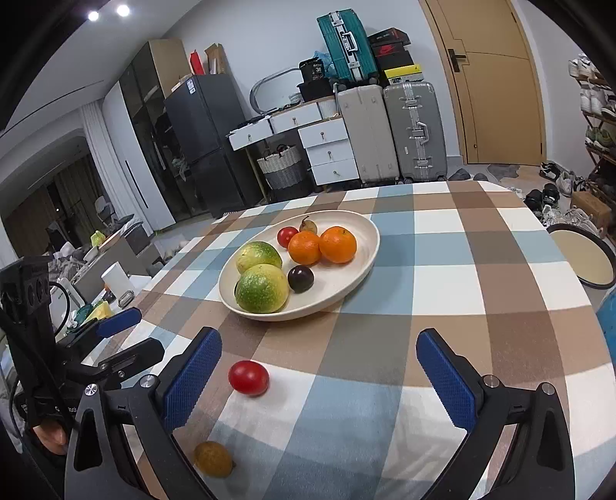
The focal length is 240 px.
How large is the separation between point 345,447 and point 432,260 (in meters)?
0.193

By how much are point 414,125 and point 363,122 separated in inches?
13.36

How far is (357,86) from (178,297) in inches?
64.69

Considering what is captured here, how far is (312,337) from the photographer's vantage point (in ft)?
0.651

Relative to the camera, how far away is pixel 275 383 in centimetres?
17.0

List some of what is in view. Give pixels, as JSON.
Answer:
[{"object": "bowl", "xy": [362, 269]}]

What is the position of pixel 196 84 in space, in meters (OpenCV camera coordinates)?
(-1.056, -1.561, 1.355)

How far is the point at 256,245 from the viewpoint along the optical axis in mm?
258

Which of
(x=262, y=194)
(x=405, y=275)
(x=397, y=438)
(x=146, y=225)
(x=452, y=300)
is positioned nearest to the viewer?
(x=397, y=438)

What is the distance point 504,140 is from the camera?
4.443 feet

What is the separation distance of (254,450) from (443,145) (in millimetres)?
1679

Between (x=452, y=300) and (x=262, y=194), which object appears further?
(x=262, y=194)

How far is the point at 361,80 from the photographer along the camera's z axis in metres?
1.193

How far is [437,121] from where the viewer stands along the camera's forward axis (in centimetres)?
115.2

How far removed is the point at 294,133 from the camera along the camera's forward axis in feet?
6.255

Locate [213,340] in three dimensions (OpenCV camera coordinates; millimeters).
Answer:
(-52, 36, 103)

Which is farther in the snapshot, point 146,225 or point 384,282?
point 146,225

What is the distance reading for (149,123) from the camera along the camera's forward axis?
5.793 feet
